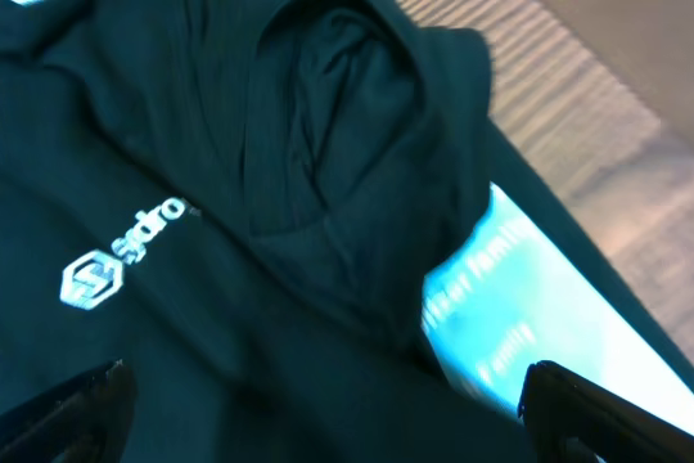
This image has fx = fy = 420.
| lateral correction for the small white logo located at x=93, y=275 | Left. |
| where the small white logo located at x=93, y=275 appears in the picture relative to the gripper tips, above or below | Above. |
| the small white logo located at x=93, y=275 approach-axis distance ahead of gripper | 7.6 centimeters. |
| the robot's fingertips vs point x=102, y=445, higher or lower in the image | Higher. |
